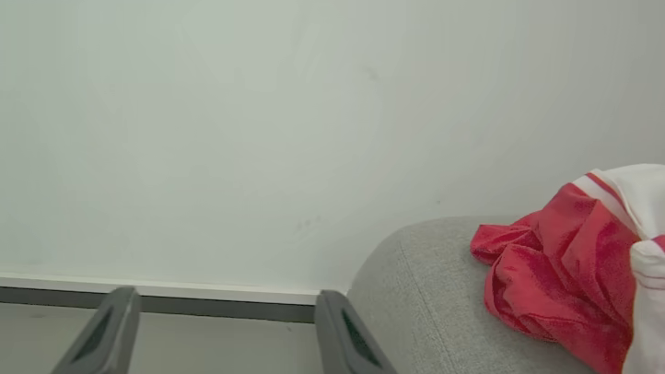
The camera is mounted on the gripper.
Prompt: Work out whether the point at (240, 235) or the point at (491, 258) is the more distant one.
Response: point at (240, 235)

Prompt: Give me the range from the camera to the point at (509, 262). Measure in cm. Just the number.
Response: 32.7

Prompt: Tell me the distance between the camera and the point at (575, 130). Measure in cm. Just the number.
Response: 70.7

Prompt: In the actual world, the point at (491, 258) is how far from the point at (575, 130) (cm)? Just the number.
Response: 40.4

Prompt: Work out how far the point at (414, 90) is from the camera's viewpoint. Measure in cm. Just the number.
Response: 66.6

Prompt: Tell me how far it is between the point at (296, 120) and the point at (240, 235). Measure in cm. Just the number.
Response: 20.3

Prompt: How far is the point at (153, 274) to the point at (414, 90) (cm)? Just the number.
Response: 49.9

